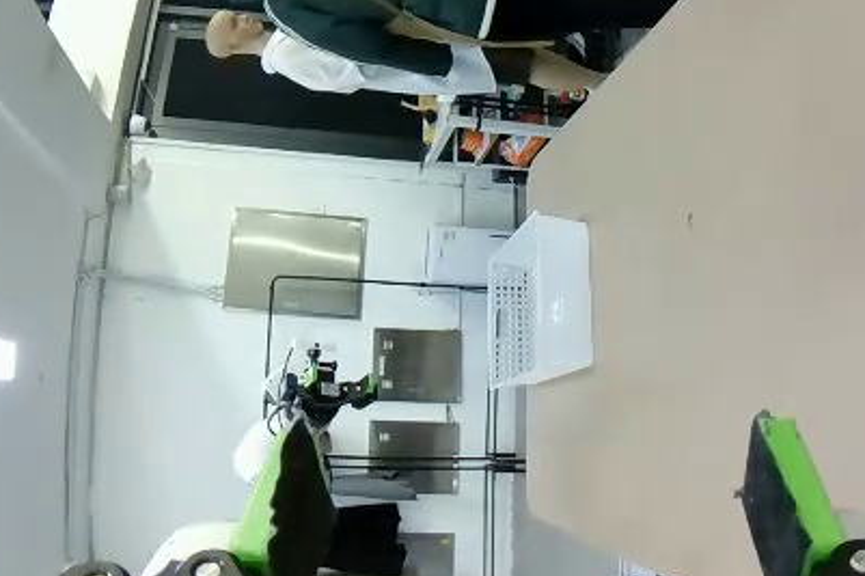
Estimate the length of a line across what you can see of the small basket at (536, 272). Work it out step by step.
Actual size ≈ 24.5 cm
Edge pixels: (535, 214), (542, 380)
Apparent size = sqrt((542 - 535)^2 + (380 - 214)^2) = 166 px
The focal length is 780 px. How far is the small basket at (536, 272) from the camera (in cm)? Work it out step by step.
Depth = focal length * actual size / apparent size = 780 * 24.5 / 166 = 115.1 cm
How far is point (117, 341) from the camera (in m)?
3.871
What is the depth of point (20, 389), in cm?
292.7
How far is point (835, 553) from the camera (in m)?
0.097
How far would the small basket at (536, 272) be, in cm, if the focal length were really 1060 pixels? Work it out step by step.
Depth = focal length * actual size / apparent size = 1060 * 24.5 / 166 = 156.4 cm
